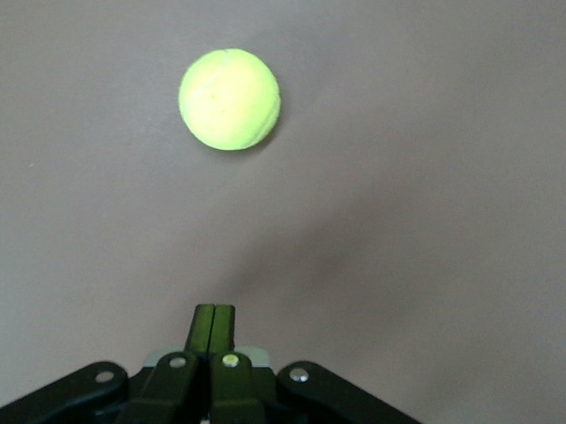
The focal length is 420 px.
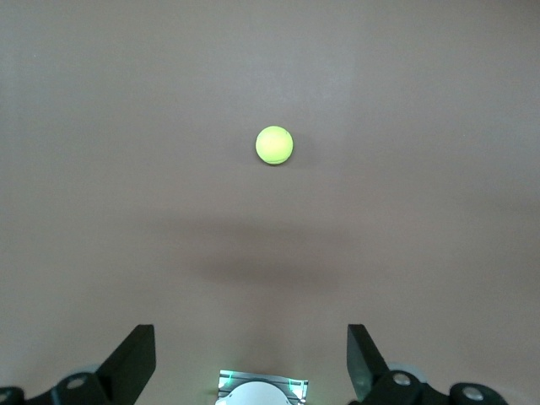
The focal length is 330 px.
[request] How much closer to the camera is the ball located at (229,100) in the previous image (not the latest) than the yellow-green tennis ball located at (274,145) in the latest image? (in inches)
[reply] 12.1 in
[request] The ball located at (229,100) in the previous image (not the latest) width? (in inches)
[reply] 2.6 in
